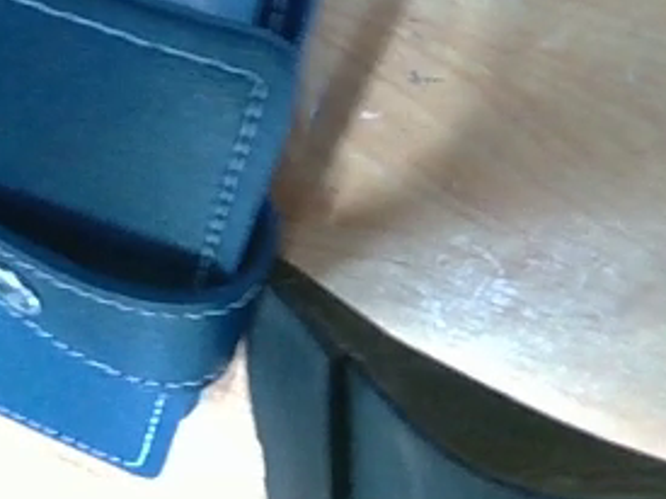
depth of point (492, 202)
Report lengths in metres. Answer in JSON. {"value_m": 0.131}
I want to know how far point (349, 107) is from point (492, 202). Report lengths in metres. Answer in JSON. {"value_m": 0.020}
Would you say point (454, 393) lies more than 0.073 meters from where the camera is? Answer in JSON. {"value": true}
